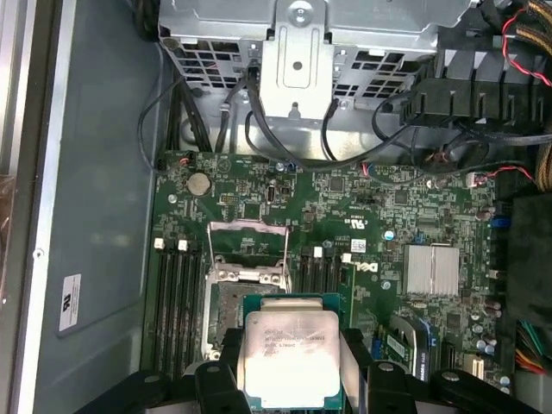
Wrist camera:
The motherboard located at 371,216 lies at roughly 30.4 cm from the camera.
A string stretched from the motherboard located at 371,216 to the drive cage located at 302,52 would measure 15.1 cm.
In this image, the depth of the finned heatsink located at 429,270 is roughly 29.1 cm.
The picture puts the drive cage located at 302,52 at a depth of 23.0 cm.
